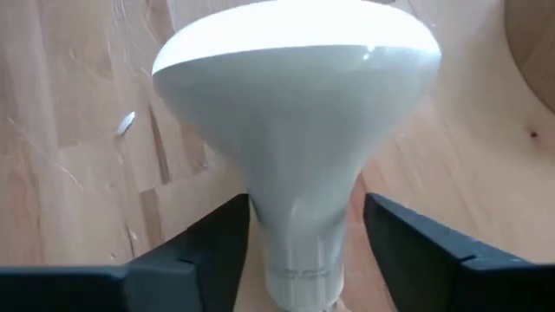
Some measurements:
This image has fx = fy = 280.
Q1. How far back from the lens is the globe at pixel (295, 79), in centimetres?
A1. Depth: 6.1 cm.

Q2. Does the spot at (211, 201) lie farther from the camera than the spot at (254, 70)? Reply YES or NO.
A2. YES

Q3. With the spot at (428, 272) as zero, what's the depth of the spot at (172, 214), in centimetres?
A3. 7.9 cm more distance.

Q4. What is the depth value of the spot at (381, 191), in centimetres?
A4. It's roughly 13.3 cm from the lens.

